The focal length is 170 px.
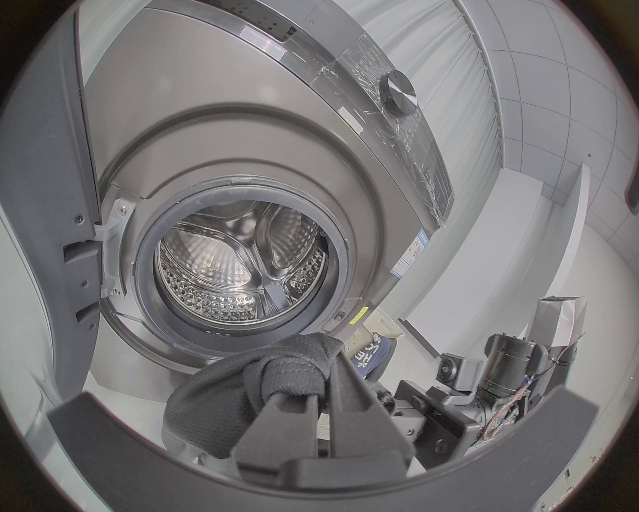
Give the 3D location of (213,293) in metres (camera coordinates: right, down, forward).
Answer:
(-0.339, 0.119, 0.492)

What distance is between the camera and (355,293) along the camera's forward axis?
34.6cm

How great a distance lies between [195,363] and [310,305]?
26.9 centimetres

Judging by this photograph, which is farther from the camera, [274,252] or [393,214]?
[274,252]

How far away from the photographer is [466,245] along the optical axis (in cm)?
184.8

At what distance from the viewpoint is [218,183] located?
0.150 metres

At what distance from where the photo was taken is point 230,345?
0.983 ft

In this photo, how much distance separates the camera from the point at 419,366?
1408 millimetres

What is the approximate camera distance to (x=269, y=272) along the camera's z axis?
0.586 metres

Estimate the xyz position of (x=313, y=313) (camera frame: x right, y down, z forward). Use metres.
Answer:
(-0.013, 0.119, 0.348)

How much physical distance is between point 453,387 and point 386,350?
65.6cm

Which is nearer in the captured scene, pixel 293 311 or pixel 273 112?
pixel 273 112

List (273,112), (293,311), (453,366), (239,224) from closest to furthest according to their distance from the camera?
(453,366)
(273,112)
(293,311)
(239,224)

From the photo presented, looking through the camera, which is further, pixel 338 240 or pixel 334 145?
pixel 338 240

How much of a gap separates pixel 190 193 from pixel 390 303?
1.992 m

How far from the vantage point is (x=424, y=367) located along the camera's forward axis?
144.0 cm

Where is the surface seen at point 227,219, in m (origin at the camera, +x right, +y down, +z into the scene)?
(-0.255, -0.100, 0.438)

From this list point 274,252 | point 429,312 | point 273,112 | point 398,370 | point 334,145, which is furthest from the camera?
point 429,312

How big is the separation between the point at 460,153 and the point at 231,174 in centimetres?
165.2

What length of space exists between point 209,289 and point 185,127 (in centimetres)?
48.8

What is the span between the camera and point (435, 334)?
6.143 ft

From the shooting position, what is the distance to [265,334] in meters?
0.356

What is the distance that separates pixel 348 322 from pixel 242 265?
0.374m
